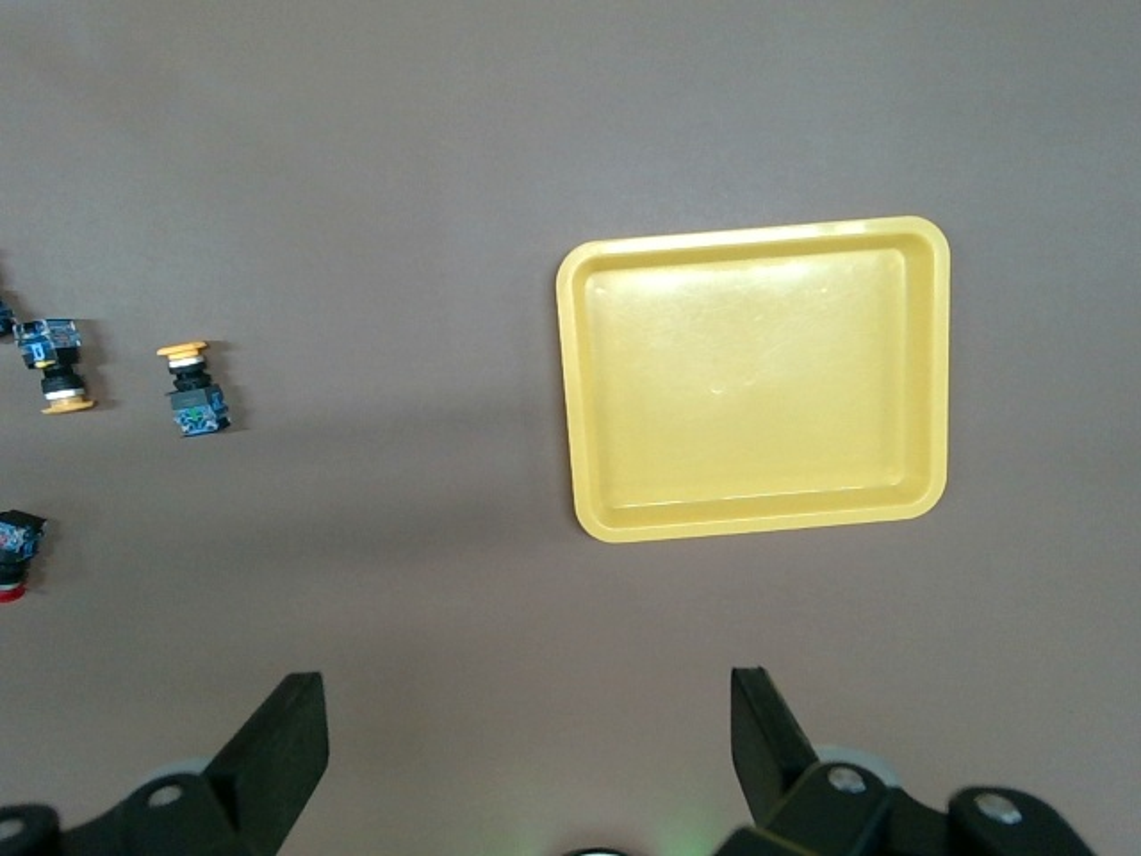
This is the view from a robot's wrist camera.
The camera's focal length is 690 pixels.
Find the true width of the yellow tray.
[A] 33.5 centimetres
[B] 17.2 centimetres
A

